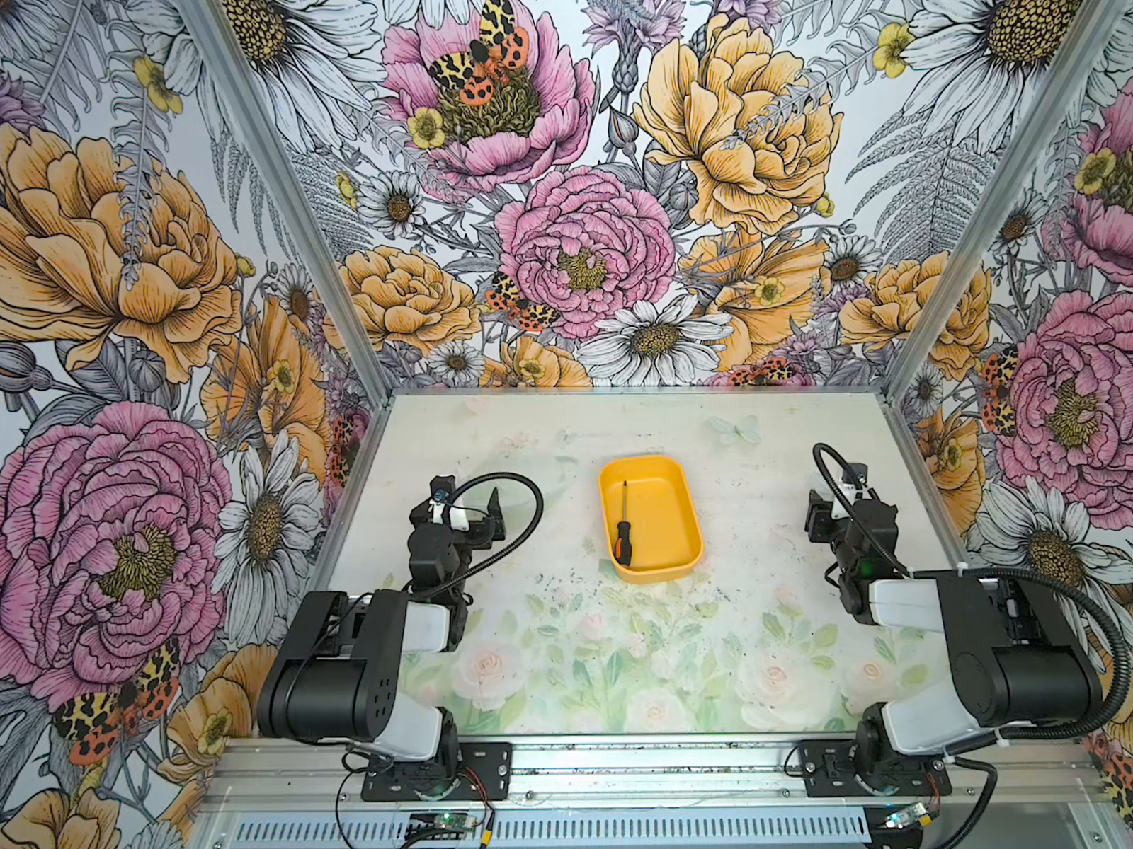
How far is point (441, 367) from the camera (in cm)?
123.0
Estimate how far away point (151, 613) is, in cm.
65.4
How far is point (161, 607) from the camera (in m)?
0.668
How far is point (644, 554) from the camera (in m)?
0.970
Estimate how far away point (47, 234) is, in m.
0.535
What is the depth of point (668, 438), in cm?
115.6
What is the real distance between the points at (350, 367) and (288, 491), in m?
0.326
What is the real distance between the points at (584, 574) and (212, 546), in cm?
55.3
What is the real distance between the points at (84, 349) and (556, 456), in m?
0.720
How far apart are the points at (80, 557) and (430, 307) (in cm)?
69.4
